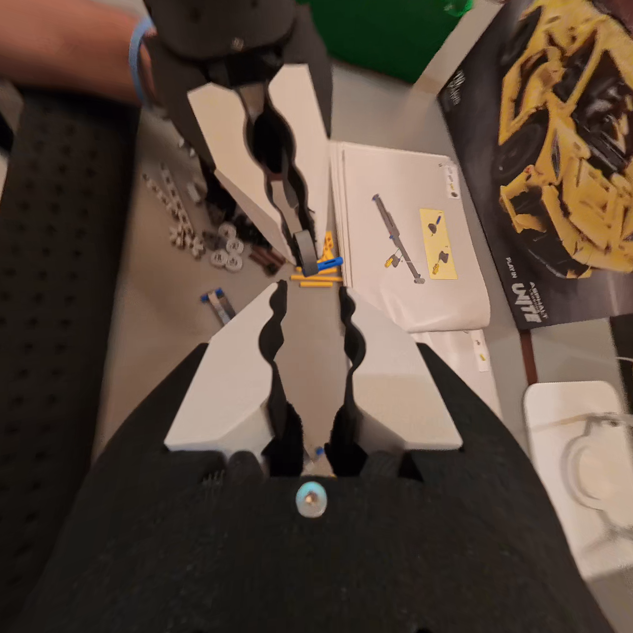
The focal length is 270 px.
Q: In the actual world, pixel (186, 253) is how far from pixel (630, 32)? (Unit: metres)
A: Somewhere around 0.452 metres.
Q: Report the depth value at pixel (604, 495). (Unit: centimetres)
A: It's 33.6 centimetres away.
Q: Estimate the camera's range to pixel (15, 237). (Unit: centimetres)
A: Maybe 23.8 centimetres.
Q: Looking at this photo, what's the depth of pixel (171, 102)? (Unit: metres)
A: About 0.134 metres from the camera.
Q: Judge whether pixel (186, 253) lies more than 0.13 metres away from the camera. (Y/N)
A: Y
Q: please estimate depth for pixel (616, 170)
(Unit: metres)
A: Its depth is about 0.252 metres.
